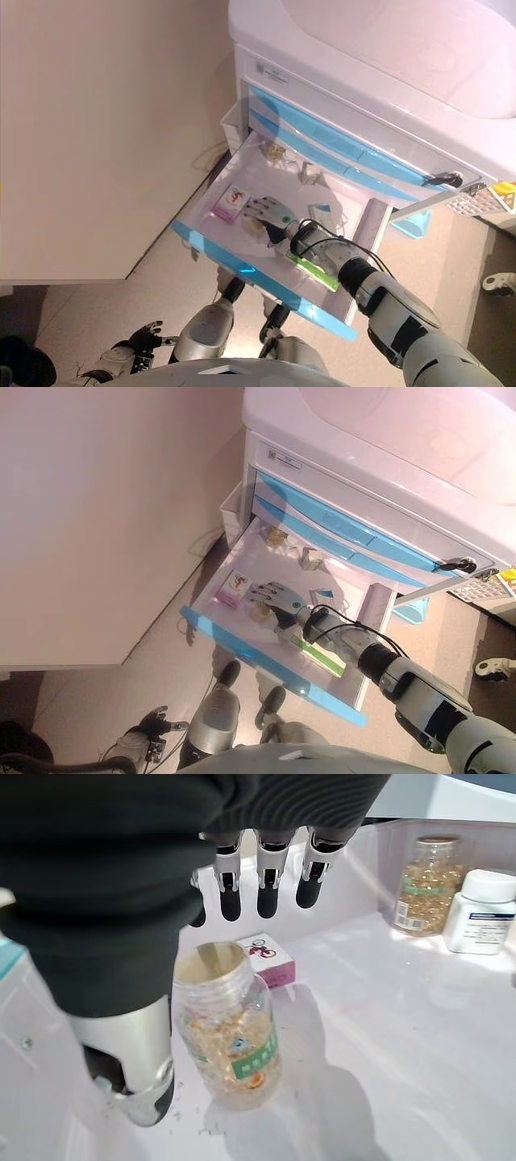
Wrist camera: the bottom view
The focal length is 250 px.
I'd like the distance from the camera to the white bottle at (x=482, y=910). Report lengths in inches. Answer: Roughly 7.9 in.
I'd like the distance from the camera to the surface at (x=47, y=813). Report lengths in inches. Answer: Roughly 1.5 in.
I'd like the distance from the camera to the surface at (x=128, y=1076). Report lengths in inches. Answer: Roughly 2.6 in.
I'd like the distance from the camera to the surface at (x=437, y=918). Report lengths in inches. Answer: Roughly 9.2 in.
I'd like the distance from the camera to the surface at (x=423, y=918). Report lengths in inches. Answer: Roughly 9.6 in.
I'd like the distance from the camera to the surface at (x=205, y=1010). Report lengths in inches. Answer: Roughly 4.4 in.
